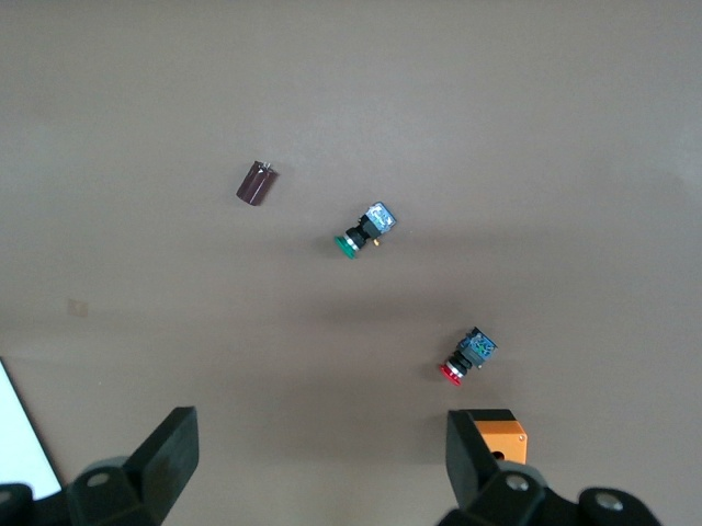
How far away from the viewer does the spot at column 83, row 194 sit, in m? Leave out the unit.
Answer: 0.566
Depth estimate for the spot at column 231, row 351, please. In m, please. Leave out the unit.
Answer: 0.602
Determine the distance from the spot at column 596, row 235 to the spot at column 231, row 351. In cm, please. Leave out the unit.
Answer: 52.1
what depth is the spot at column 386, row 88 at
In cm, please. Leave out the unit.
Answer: 53.0
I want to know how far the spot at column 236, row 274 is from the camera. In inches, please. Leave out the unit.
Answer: 22.9
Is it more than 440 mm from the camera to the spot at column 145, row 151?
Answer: yes
